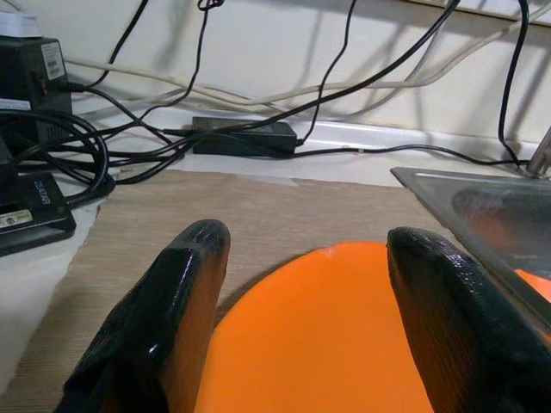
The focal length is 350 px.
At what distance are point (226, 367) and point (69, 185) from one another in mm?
239

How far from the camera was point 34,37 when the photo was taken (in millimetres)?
354

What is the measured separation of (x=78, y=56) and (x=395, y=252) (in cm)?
47.3

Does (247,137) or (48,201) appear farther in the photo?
(247,137)

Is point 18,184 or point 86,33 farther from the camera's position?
point 86,33

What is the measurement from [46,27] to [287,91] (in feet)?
0.986

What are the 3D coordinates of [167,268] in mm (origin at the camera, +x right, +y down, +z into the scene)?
(-23, 12, 72)

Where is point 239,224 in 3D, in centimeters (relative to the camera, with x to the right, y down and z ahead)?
(-3.5, 1.5, 31.1)

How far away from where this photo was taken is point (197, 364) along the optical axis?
0.075 m

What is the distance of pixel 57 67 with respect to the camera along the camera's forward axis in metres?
0.382

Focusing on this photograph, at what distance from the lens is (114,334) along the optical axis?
0.061m

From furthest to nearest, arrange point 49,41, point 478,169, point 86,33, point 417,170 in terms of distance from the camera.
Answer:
point 478,169
point 417,170
point 86,33
point 49,41

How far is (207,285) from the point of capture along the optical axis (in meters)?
0.081

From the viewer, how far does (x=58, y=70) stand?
382 mm

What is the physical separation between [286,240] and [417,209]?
17.8 cm

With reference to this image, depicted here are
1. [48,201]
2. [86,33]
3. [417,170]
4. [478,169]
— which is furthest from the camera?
[478,169]

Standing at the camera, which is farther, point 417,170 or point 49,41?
point 417,170

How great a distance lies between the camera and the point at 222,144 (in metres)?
0.437

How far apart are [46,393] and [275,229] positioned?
19.5 cm

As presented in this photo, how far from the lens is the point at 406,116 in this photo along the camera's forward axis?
0.540 meters

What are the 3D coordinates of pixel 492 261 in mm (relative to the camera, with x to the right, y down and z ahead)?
(197, 49, 323)

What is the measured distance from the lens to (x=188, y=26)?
42.9 centimetres

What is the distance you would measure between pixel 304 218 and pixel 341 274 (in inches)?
3.64
